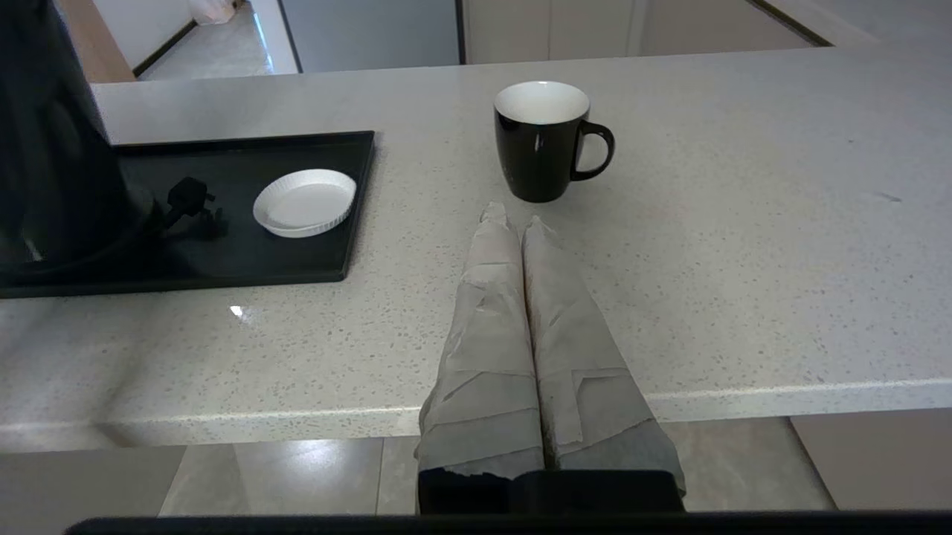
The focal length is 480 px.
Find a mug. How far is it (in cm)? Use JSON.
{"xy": [547, 145], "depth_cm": 43.2}
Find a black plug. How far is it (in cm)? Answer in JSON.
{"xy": [190, 196], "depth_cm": 46.1}
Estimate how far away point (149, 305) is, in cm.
39.9
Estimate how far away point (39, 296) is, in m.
0.411
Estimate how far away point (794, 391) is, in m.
0.334
